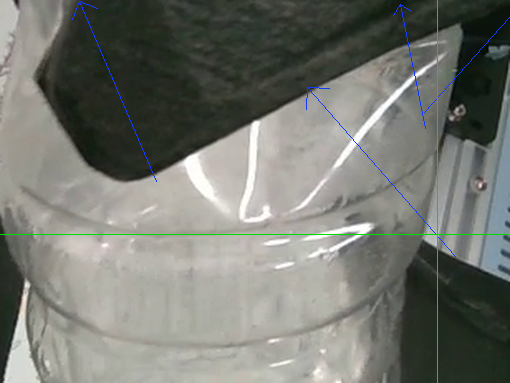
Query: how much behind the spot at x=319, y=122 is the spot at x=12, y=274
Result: Approximately 4.0 cm.
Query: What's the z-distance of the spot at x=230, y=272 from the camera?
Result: I'd estimate 9.7 cm.
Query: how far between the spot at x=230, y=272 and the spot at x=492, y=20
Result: I get 41.2 cm.
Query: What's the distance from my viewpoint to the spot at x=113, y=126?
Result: Around 5.4 cm.
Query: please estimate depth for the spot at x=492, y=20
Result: 45.2 cm.
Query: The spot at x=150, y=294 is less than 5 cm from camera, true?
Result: Nope.
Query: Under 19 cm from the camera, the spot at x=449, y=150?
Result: Nope.
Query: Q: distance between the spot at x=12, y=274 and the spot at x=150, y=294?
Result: It's about 5.1 cm.
